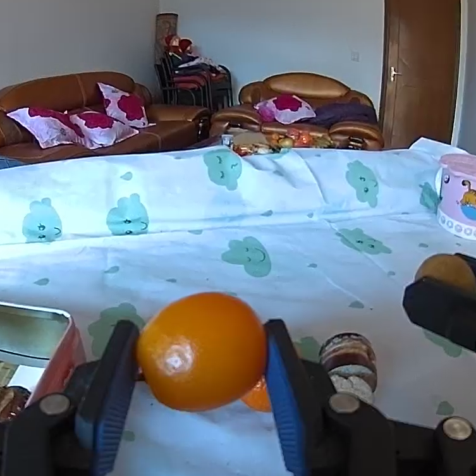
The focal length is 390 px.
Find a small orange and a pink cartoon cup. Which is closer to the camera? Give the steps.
Small orange: at (201, 352), depth ~ 10.0 cm
Pink cartoon cup: at (471, 184), depth ~ 36.5 cm
Depths: 10.0 < 36.5
Closer: small orange
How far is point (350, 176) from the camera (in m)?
0.456
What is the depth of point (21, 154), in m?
1.935
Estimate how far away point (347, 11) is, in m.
3.486
